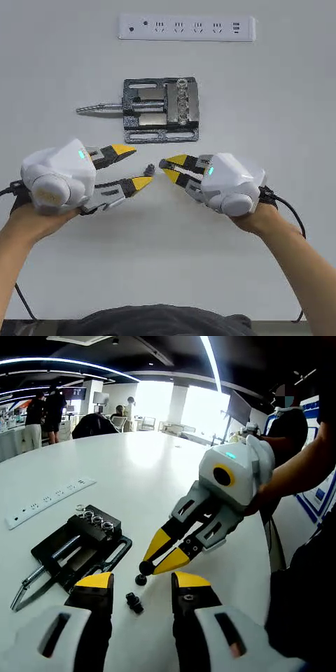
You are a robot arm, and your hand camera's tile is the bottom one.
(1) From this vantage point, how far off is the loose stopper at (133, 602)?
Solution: 16.9 cm or so.
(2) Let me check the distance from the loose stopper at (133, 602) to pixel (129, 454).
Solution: Best guess: 72.3 cm.
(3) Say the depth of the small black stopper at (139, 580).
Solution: Roughly 20.6 cm.
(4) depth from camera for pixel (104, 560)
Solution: I'd say 21.9 cm.
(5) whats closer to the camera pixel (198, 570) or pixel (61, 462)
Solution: Pixel (198, 570), it seems.
